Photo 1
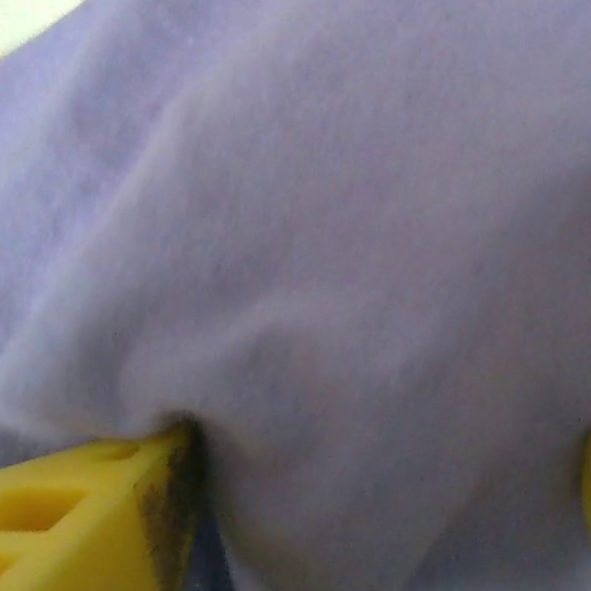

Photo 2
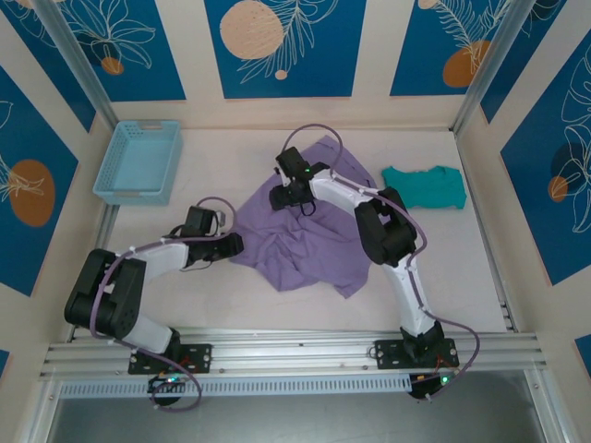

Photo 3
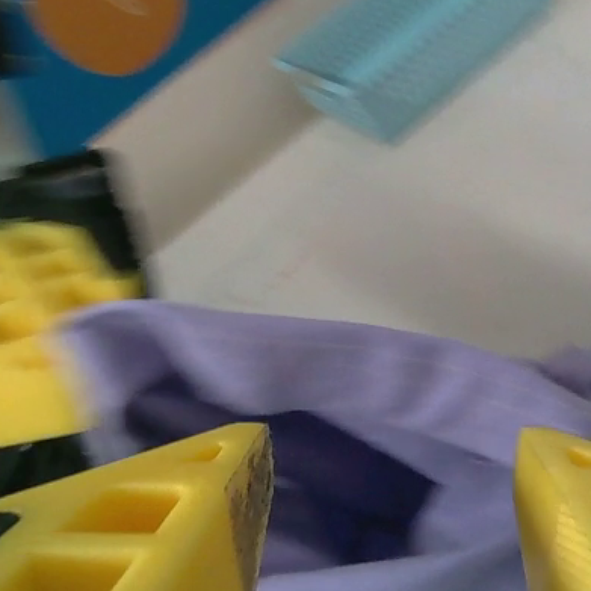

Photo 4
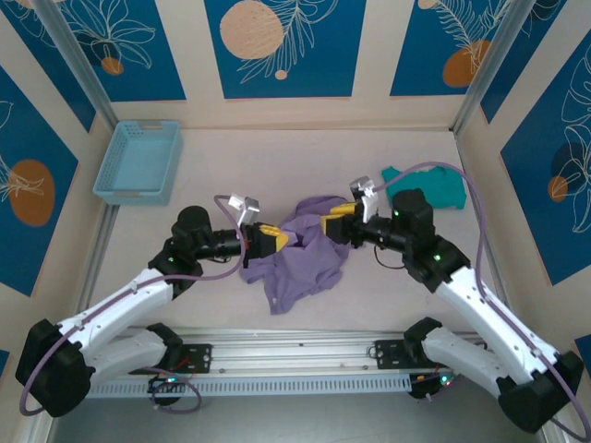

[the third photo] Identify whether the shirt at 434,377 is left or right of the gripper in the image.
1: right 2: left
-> 1
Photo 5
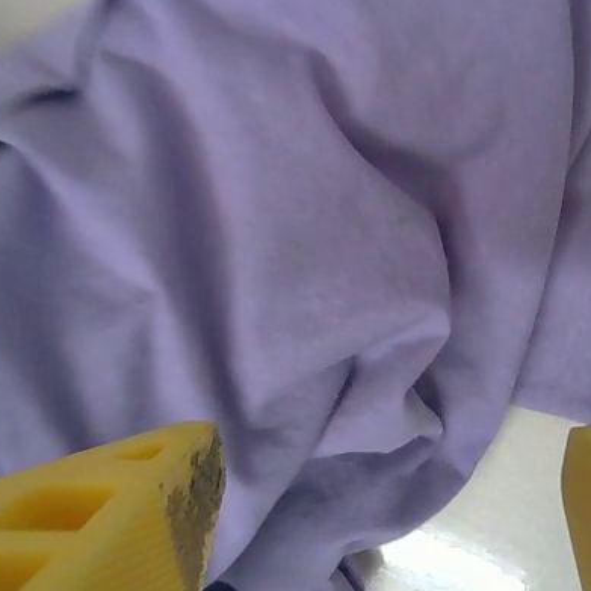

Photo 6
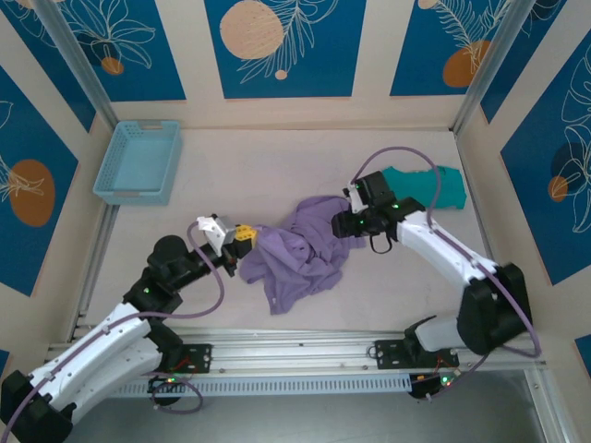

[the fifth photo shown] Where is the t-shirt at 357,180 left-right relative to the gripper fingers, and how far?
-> left by 10 millimetres
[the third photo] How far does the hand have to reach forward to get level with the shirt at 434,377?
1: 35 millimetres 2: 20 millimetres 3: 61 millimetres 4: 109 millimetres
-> 3
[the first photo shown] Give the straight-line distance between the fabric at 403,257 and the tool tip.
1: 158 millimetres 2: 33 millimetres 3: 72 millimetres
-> 2
